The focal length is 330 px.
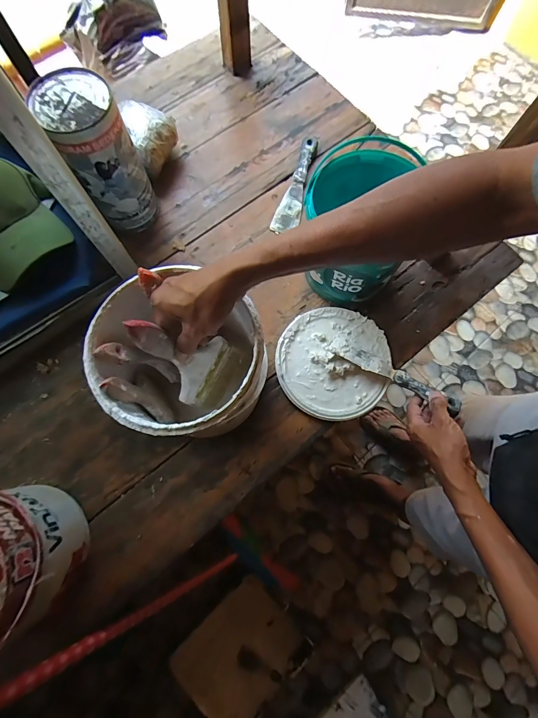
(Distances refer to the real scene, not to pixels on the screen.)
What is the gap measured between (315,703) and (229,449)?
3.524ft

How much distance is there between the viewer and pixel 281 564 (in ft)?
3.697

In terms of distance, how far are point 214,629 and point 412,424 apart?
1046 mm

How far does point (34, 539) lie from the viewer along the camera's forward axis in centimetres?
37.0

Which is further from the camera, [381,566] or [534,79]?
[534,79]

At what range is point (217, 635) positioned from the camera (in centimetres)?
105.4

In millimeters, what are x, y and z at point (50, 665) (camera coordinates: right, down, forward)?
(-249, 349, 378)

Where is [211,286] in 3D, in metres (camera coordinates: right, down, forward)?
(-0.051, -0.065, 0.295)

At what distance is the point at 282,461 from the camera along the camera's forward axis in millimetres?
506

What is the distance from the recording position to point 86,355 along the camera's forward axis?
13.50 inches

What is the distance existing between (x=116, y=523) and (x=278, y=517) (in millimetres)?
766

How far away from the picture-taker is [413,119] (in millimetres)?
1618

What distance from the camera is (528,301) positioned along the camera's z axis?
55.54 inches

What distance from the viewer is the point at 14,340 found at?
511 millimetres

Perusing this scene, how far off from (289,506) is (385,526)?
0.334 metres

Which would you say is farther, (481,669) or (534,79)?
(534,79)

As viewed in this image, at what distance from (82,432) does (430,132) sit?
6.381 ft

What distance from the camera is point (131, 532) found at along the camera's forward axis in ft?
1.553

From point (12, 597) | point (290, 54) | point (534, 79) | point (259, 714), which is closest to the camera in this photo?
point (12, 597)

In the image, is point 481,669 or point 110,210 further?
point 481,669

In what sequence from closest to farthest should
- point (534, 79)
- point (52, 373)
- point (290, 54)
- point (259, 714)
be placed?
point (52, 373), point (290, 54), point (259, 714), point (534, 79)

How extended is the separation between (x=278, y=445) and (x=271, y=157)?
1.775 feet

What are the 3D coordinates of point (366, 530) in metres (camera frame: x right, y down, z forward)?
(0.337, 0.590, 1.145)
